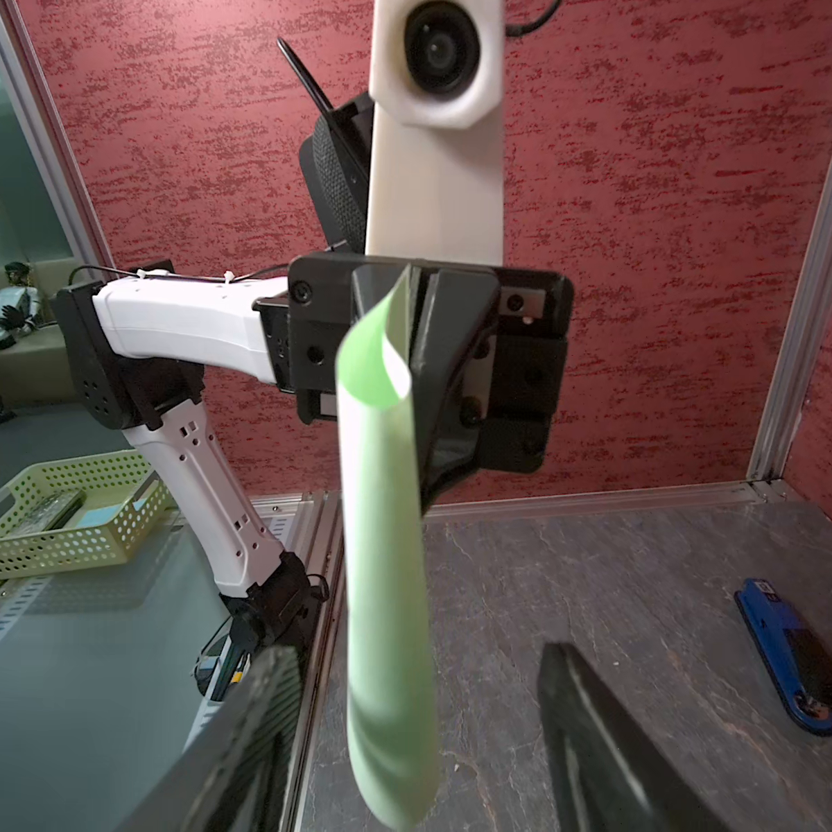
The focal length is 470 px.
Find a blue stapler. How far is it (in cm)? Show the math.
Location: (806, 674)
Edge pixels: (767, 668), (818, 642)
Size in the image = sqrt((818 - 767)^2 + (668 - 642)^2) = 57 px
True size ≈ 5.7 cm
Distance = focal length * true size / size in the image = 470 * 5.7 / 57 = 47.0 cm
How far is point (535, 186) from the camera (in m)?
0.624
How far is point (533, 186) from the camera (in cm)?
62.5
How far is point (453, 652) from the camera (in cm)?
56.9
